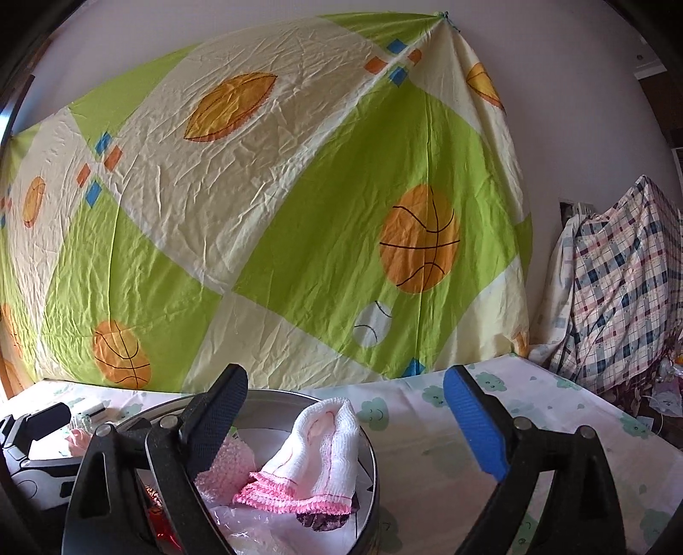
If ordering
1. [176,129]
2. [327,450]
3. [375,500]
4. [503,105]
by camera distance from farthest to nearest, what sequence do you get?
[503,105] → [176,129] → [327,450] → [375,500]

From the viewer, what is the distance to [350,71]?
31.4cm

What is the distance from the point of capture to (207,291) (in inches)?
13.47

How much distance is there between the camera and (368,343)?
396 millimetres

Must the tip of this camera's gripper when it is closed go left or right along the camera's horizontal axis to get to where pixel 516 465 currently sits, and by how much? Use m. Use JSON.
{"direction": "right", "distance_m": 0.045}

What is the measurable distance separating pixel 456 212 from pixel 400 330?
8.11 inches

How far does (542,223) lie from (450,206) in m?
0.25

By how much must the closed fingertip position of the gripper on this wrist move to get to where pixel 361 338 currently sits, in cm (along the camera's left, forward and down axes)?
(-2.5, 26.6, 3.1)

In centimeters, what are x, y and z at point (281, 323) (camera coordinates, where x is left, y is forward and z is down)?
(9.5, 38.6, 4.5)

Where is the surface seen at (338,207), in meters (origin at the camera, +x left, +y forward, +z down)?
(0.009, 0.363, -0.124)

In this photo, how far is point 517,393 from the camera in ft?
0.96

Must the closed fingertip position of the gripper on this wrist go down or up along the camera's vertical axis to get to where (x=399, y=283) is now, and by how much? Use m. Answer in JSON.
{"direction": "up", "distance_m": 0.052}

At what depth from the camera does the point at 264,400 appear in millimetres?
278

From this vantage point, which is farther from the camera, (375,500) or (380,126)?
(380,126)

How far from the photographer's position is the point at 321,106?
0.32 m

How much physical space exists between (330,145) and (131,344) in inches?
17.72

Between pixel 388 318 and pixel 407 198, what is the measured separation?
18.3 cm

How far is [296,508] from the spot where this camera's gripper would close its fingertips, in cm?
11.4

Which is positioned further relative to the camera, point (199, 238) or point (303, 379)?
point (303, 379)

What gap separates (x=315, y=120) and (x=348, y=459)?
407 mm

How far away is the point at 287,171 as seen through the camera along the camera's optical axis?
0.33 metres

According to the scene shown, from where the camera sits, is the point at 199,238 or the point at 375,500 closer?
the point at 375,500

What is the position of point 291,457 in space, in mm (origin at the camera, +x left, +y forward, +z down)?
(38, 159, 117)

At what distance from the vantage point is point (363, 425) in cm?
29.6

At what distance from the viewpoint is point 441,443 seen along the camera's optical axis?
0.782 feet

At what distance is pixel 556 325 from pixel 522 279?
15.4cm

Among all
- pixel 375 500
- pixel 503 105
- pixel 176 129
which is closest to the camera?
pixel 375 500
